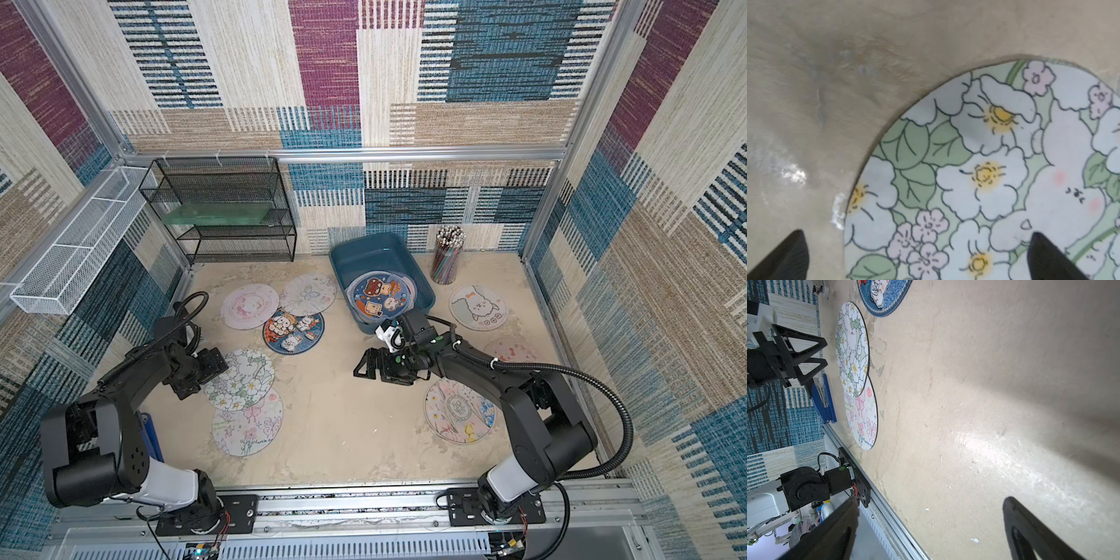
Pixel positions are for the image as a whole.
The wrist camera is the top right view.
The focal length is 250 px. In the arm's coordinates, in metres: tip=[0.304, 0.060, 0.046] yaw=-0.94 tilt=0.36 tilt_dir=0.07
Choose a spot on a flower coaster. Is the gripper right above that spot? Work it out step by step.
Flower coaster: pixel (997, 181)
Going straight down, the gripper lands at: (917, 206)
Gap right in the picture: about 0.041 m
Gap up in the picture: about 0.009 m
Picture right, in the arm's axes = (cos(yaw), sin(yaw)) = (cos(-0.94), sin(-0.94)) = (0.590, -0.808)
Picture up, in the arm's axes = (-sin(yaw), cos(yaw)) = (0.808, 0.590)
Move = gap right * picture right + gap up * picture up = 0.041 * (0.590, -0.808) + 0.009 * (0.808, 0.590) = (0.031, -0.028) m
New position = tip + move = (0.304, 0.060) + (0.031, -0.028) = (0.335, 0.032) m
Length of the move = sqrt(0.031^2 + (-0.028)^2) = 0.042 m
Lined up (within 0.02 m)? 0.042 >= 0.02, so no
